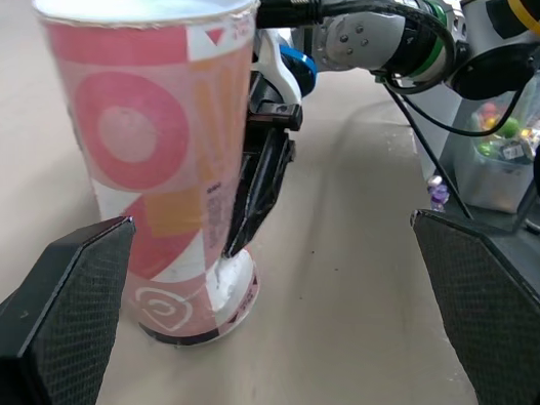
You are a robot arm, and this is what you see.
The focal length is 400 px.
Operator: How far off is point x=370, y=272 from whoever took this picture? I need it in centimetres. Answer in a sentence.
Robot: The camera is 23.5 cm from point x=370, y=272.
Operator: How far back from the lens is point x=69, y=291? I need it in centimetres. Tell me briefly.
Robot: Looks like 6.5 cm.
Operator: Point x=469, y=346 is how far from the camera? I need it in centimetres. Answer in a sentence.
Robot: It's roughly 7.8 cm from the lens.
Operator: What's the straight distance from point x=469, y=346 over to point x=205, y=218? I need it in centimetres. Tell me briefly.
Robot: Approximately 9.6 cm.
Operator: Verify: point x=111, y=203 has smaller depth from the camera than point x=358, y=337.
Robot: yes
Operator: Depth estimate for point x=349, y=304, please. I need it in centimetres. Tell me briefly.
Robot: About 21.5 cm.
Operator: How much distance separates the camera from point x=205, y=218? I need it in centimetres. Answer in a sentence.
Robot: It's about 14.8 cm away.
